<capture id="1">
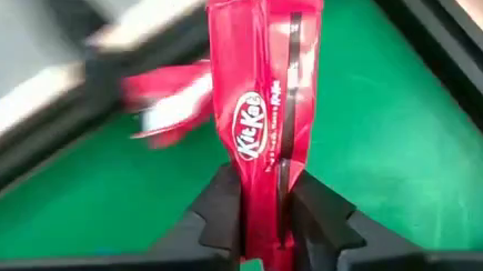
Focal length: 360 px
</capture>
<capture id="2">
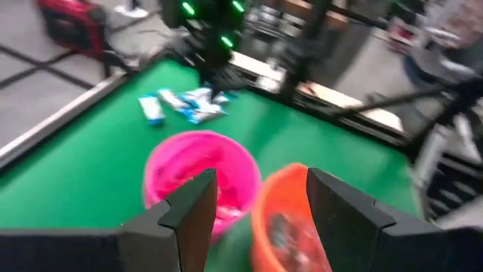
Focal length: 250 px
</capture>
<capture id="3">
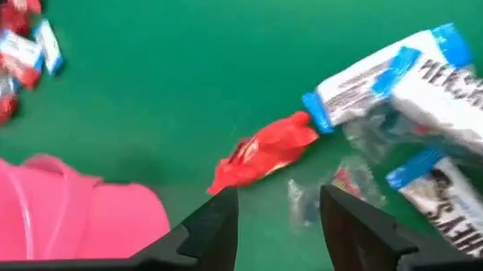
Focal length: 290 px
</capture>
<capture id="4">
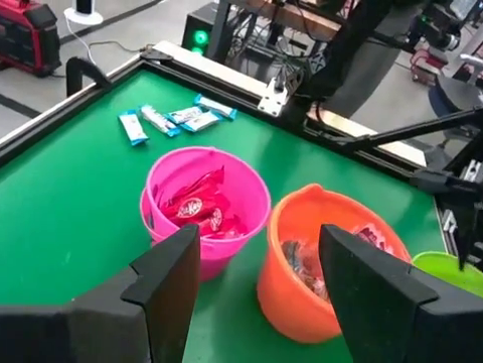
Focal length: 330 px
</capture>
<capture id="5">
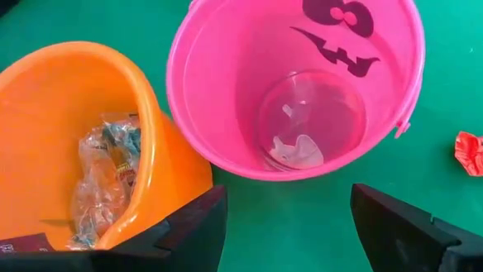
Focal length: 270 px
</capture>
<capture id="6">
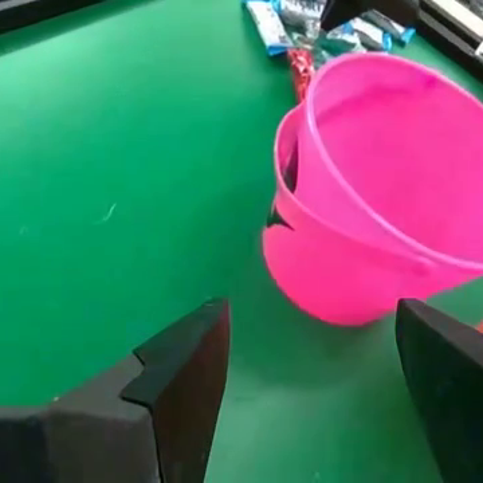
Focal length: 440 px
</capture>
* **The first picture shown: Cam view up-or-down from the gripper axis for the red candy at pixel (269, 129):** Up.
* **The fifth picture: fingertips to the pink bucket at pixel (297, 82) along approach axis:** 18 cm.
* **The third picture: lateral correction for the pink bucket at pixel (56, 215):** Left 13 cm.
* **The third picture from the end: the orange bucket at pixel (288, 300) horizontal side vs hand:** Right.
